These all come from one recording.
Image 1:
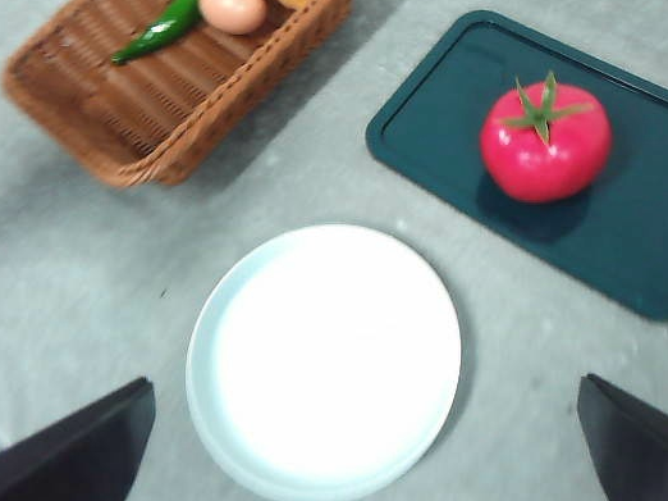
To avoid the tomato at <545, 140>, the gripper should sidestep left.
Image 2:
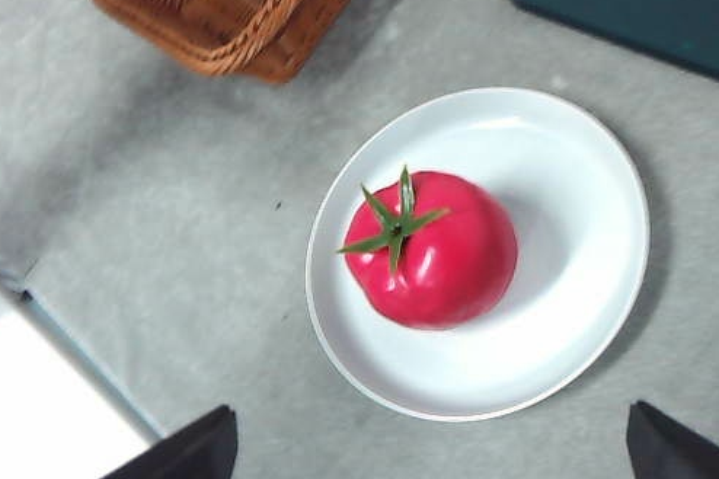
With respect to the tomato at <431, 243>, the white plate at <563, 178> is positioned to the right in the frame.
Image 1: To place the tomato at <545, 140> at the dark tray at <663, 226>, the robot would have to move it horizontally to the right in the image.
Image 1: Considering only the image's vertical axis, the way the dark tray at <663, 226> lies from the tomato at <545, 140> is down.
